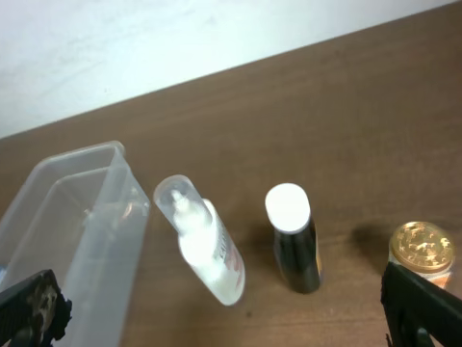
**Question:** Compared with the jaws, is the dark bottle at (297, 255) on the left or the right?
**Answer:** right

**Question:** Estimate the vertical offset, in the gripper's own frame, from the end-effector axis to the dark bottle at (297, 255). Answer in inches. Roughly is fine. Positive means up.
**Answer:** -3

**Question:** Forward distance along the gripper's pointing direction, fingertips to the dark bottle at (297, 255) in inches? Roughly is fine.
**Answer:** 5

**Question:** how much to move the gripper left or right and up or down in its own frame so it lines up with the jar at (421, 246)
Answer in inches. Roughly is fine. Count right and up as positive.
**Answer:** [6, -3]

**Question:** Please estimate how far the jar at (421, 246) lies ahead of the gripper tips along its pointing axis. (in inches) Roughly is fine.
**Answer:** 5

